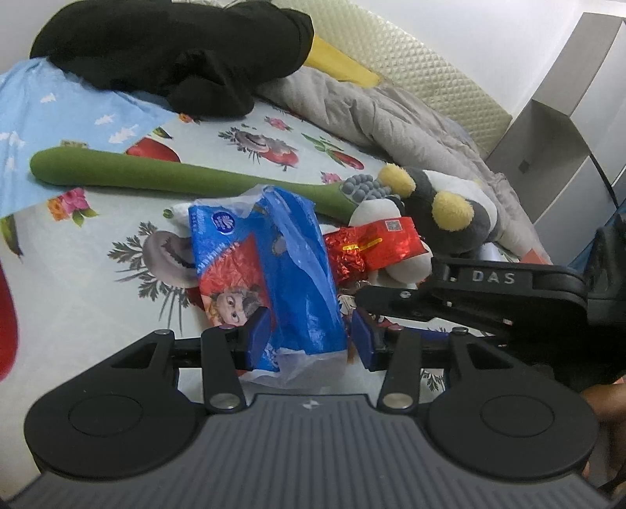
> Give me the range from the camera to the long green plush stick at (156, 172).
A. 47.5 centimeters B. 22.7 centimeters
B
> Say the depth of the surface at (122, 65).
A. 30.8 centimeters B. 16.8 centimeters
A
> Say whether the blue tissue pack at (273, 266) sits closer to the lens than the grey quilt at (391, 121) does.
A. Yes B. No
A
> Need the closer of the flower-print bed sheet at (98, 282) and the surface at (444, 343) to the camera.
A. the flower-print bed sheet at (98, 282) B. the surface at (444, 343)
B
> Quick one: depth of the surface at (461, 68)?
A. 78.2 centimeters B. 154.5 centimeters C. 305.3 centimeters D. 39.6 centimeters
B
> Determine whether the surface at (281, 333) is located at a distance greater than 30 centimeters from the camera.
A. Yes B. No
B
